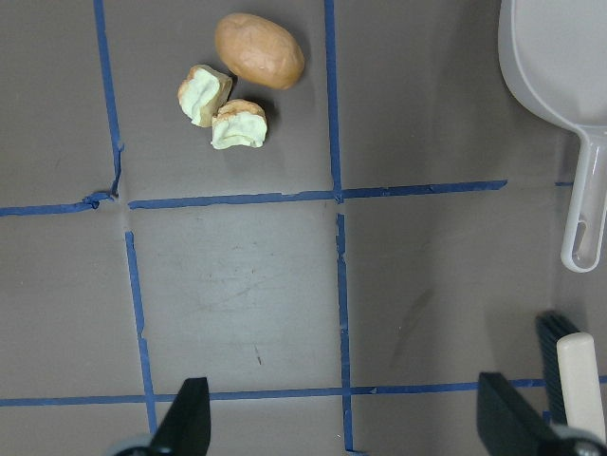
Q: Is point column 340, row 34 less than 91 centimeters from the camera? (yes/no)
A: Yes.
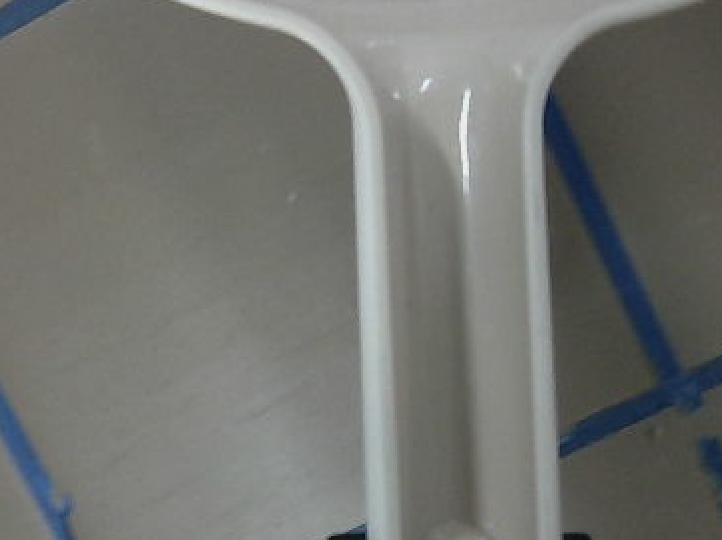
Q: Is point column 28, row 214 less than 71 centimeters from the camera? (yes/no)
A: Yes.
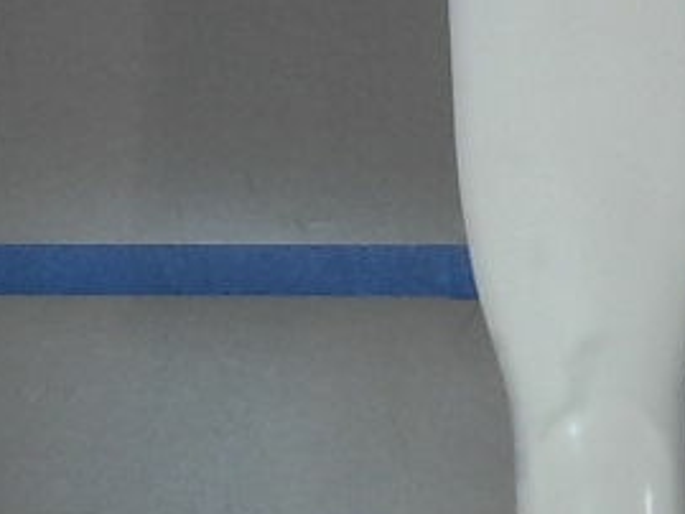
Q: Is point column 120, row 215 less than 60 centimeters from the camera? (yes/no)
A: Yes.
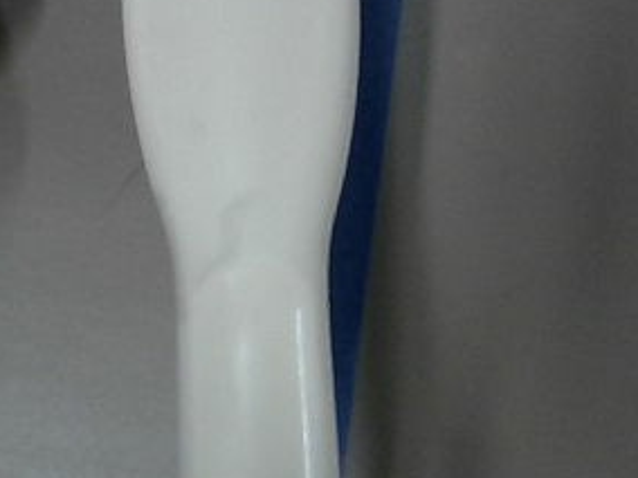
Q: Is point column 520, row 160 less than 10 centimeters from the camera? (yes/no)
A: No.
